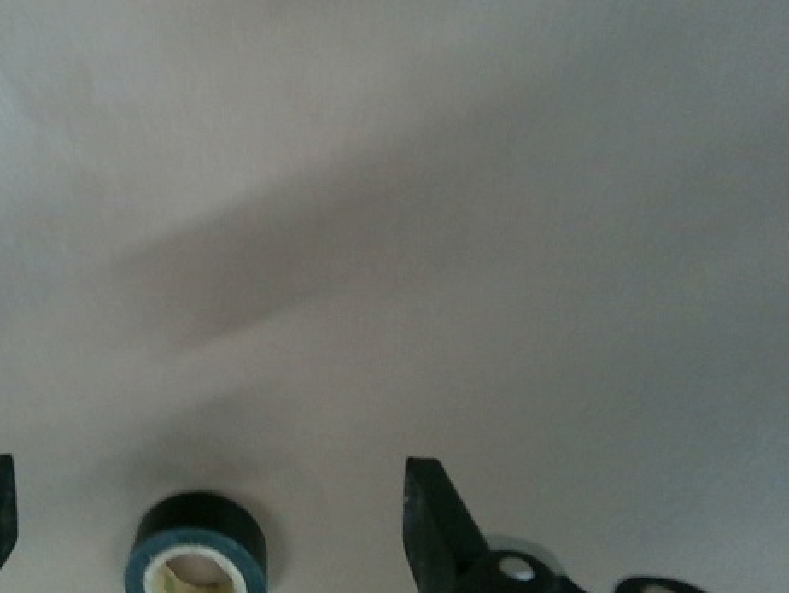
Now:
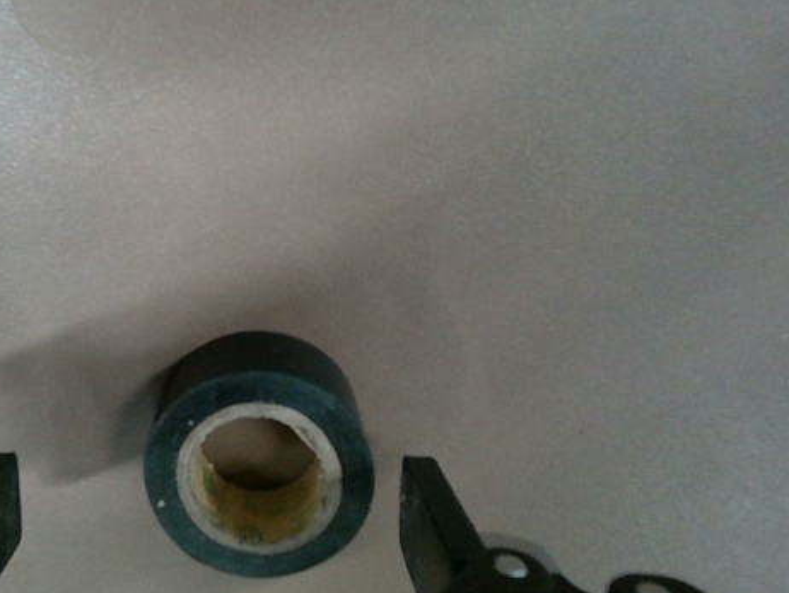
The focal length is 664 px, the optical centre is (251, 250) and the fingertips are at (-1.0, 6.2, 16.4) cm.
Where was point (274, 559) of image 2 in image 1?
out of view
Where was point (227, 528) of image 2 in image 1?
out of view
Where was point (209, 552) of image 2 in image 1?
out of view
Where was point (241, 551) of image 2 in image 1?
out of view
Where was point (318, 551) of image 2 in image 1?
out of view
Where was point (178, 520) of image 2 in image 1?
out of view
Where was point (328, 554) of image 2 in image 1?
out of view
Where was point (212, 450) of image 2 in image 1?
[171, 565]
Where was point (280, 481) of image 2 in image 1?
[217, 585]
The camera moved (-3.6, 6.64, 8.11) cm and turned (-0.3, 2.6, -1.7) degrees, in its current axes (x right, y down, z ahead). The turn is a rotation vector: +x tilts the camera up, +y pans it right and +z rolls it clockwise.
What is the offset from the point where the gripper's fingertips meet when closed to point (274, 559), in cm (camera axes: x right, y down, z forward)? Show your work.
In image 1: out of view, so can't triangulate
Estimated depth: about 14.8 cm
Right of the camera = (x - centre x) * depth / focal length = (274 - 251) * 14.8 / 664 = 0.5 cm
Down from the camera = (y - centre y) * depth / focal length = (559 - 250) * 14.8 / 664 = 6.9 cm
Offset = (right, down, depth) - fingertips = (0.5, 6.9, 14.8) - (-1.0, 6.2, 16.4) = (1.5, 0.7, -1.6) cm
If I closed now, would that point be between the fingertips? yes
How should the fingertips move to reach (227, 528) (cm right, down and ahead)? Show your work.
In image 1: out of view, so can't triangulate
Estimated depth: about 15.0 cm
Right of the camera = (x - centre x) * depth / focal length = (227 - 251) * 15.0 / 664 = -0.5 cm
Down from the camera = (y - centre y) * depth / focal length = (528 - 250) * 15.0 / 664 = 6.3 cm
Offset = (right, down, depth) - fingertips = (-0.5, 6.3, 15.0) - (-1.0, 6.2, 16.4) = (0.5, 0.1, -1.4) cm
If I closed now, would that point be between the fingertips? yes
